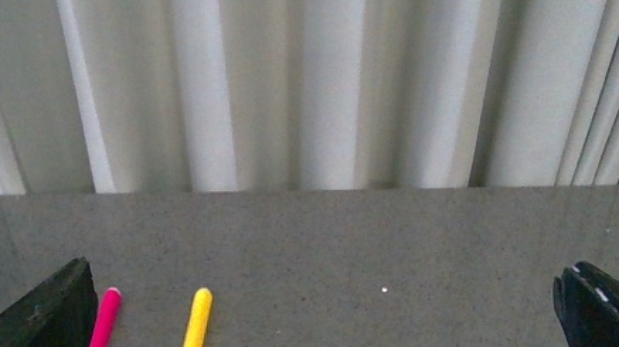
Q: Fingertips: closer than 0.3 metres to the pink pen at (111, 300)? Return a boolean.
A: False
